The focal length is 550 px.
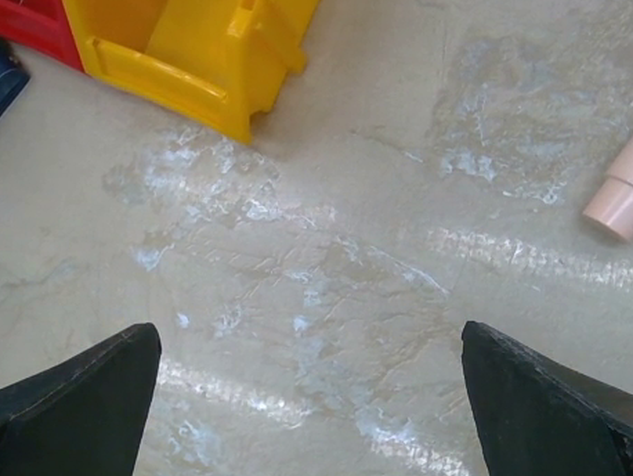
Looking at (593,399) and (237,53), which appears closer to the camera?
(593,399)

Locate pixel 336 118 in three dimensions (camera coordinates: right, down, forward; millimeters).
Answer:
(11, -68, 315)

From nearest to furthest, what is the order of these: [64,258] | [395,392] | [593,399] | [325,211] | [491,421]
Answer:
[593,399], [491,421], [395,392], [325,211], [64,258]

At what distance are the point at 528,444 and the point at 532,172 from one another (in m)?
0.204

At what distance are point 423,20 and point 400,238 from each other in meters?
0.121

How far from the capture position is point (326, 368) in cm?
30.1

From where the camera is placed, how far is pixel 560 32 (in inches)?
11.14

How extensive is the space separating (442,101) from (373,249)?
8.8cm

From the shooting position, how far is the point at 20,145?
1.269 ft

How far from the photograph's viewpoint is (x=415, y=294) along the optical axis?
29.1cm

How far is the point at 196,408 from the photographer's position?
0.323 meters

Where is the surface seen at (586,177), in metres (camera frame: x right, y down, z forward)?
(0.134, -0.030, 0.271)

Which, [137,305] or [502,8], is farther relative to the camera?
[137,305]

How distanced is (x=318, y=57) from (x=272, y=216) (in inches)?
3.79

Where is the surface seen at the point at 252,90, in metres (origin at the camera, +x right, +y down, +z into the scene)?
(-0.034, -0.077, 0.289)

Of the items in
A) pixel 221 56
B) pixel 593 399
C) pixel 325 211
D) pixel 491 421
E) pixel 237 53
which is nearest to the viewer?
pixel 593 399

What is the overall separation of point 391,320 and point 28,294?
0.831 ft

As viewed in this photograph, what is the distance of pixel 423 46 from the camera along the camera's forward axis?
304 mm

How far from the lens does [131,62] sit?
1.013 feet

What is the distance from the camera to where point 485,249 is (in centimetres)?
28.2

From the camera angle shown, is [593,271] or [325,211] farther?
[325,211]

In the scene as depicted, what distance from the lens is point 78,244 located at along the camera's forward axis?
363mm

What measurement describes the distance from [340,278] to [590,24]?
182mm
